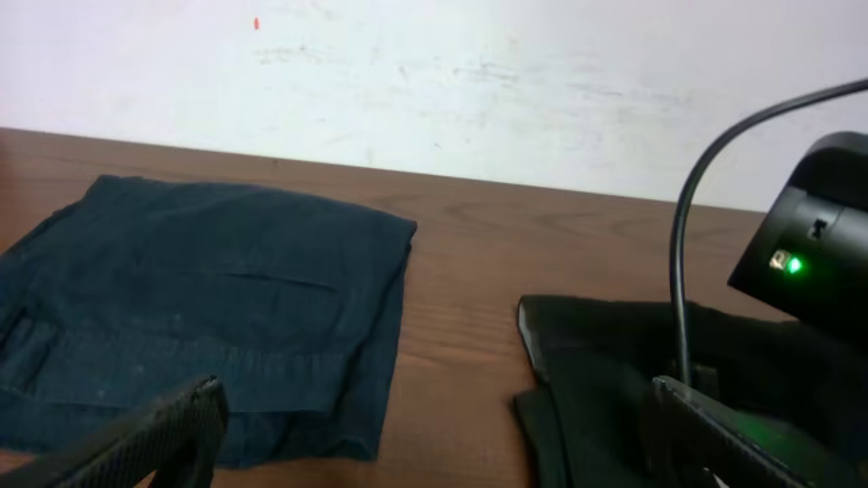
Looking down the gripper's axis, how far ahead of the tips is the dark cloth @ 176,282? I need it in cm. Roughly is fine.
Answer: 18 centimetres.
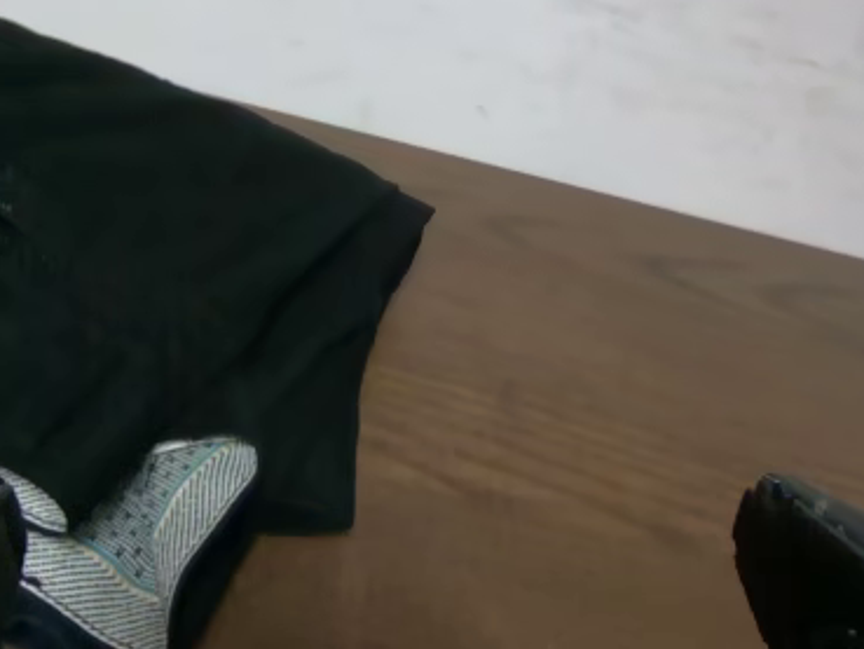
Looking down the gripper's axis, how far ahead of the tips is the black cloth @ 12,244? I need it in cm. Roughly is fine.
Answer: 18 centimetres.
